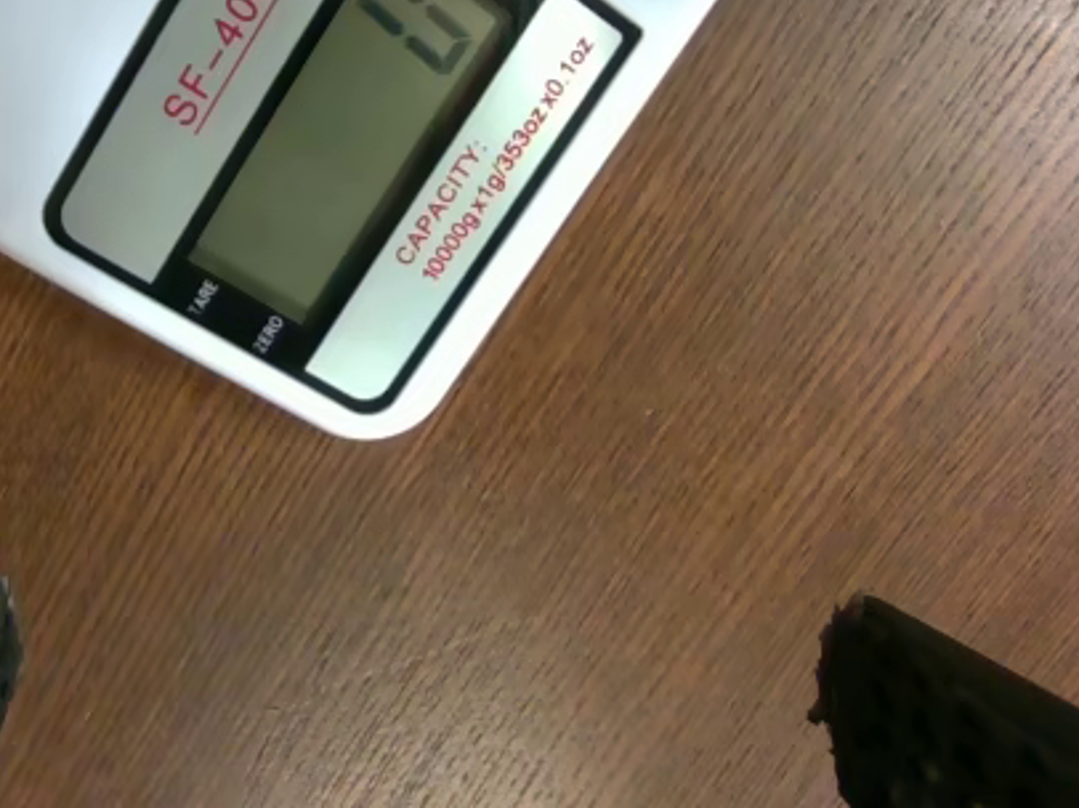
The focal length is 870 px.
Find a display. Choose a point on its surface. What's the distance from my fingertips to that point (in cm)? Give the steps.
Where the fingertips would meet: at (427, 637), depth ≈ 9.5 cm
Display: at (407, 46), depth ≈ 11.7 cm
Ahead = object depth - fingertip depth = 11.7 - 9.5 = 2.2 cm
Right of the fingertips ≈ -0.3 cm
Down from the fingertips ≈ -7.2 cm
Straight-line distance = √(ahead² + right² + down²) = √(2.2² + (-0.3)² + (-7.2)²) = 7.5 cm
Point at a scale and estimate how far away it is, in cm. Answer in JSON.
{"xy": [253, 78], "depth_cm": 11.5}
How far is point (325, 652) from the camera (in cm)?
15.7
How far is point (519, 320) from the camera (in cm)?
14.4
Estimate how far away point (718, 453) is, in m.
0.151
